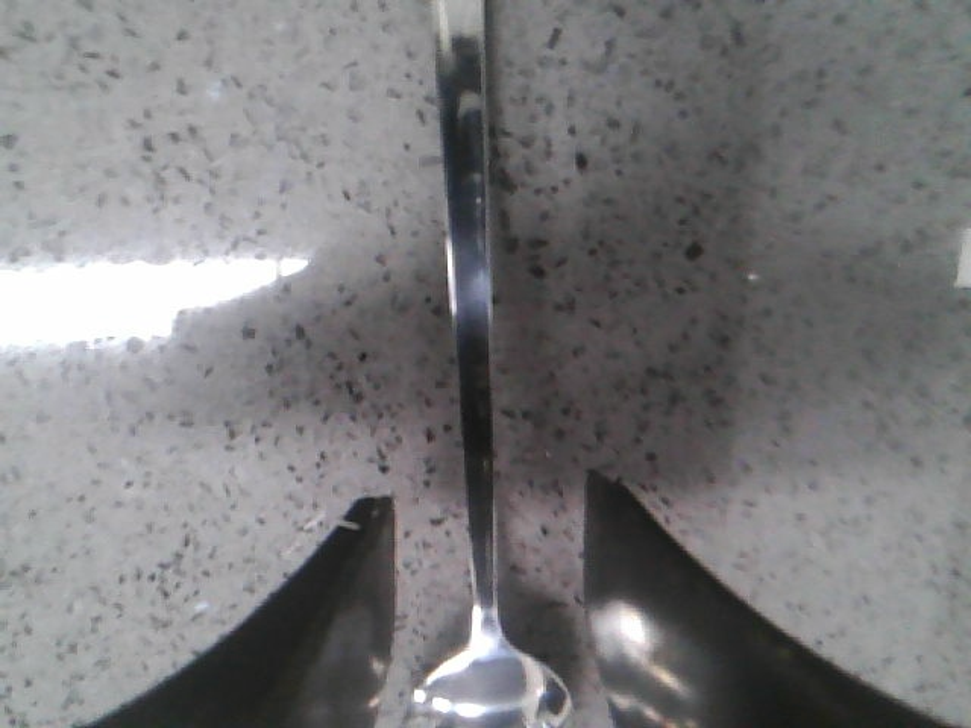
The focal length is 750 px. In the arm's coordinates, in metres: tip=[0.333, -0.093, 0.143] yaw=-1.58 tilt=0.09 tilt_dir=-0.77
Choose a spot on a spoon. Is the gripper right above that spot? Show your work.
Spoon: at (490, 686)
Where the gripper would land: (487, 462)
Error right in the image: about -0.001 m
Error up in the image: about -0.054 m
Image right, in the arm's axes = (cos(yaw), sin(yaw)) = (cos(-1.58), sin(-1.58)) = (-0.009, -1.000)
Image up, in the arm's axes = (-sin(yaw), cos(yaw)) = (1.000, -0.009)
Move = error right * image right + error up * image up = -0.001 * (-0.009, -1.000) + (-0.054) * (1.000, -0.009) = (-0.054, 0.001) m
New position = tip + move = (0.333, -0.093) + (-0.054, 0.001) = (0.279, -0.092) m
Length of the move = sqrt((-0.054)^2 + 0.001^2) = 0.054 m
Lined up (within 0.02 m)? 0.054 >= 0.02, so no
